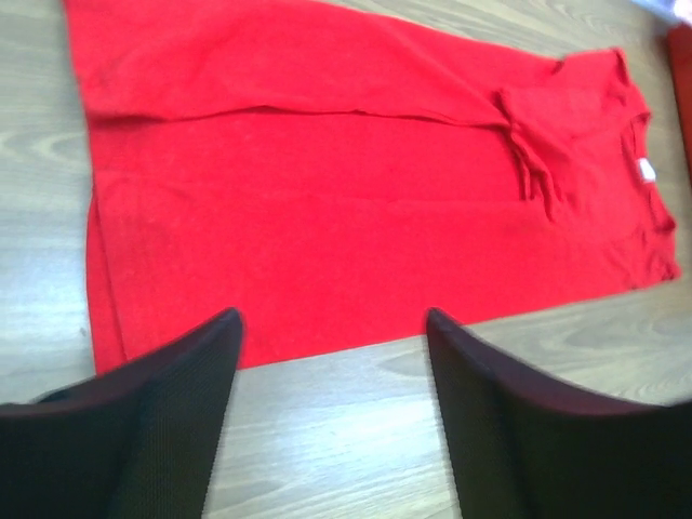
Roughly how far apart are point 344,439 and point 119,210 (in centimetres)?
20.8

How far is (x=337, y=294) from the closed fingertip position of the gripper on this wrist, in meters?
0.154

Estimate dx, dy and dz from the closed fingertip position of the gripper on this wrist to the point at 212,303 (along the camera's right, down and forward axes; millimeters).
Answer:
(-78, 5, 112)

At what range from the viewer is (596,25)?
0.529 m

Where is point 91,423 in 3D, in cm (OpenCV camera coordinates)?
(-3.9, 2.4, 6.3)

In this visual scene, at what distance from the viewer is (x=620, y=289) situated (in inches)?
18.06

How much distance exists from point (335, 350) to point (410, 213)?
0.127m

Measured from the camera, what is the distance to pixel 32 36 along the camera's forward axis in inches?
9.52

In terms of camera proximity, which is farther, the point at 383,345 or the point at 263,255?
the point at 383,345

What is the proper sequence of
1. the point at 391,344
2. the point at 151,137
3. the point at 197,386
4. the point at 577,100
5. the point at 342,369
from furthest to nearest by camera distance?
the point at 577,100, the point at 391,344, the point at 342,369, the point at 151,137, the point at 197,386

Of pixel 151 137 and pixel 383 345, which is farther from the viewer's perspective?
pixel 383 345

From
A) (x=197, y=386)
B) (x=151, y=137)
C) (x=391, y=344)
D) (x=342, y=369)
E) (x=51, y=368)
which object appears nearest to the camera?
(x=197, y=386)

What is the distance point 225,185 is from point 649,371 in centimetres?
50.2

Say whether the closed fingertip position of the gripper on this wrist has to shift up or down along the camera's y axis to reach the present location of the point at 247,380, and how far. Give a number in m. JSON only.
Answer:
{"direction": "down", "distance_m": 0.055}

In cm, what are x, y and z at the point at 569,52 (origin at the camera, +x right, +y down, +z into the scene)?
(26.0, -25.0, 49.4)

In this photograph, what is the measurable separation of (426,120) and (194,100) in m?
0.195

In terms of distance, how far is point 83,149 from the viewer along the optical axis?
0.806 ft

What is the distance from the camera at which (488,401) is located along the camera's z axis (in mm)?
81

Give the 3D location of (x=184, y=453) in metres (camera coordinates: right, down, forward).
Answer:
(-0.038, 0.044, 0.097)

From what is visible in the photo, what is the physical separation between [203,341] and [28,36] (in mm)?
246

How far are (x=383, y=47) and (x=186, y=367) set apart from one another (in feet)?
1.087

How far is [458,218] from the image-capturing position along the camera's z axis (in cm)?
36.7

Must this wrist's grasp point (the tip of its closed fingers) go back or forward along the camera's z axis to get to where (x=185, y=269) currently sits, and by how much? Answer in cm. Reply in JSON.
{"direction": "forward", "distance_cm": 10.8}

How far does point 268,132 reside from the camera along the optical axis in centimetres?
29.9

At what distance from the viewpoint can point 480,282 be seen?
0.367 meters

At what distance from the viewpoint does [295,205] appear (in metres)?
0.299

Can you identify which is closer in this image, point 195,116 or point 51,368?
point 51,368
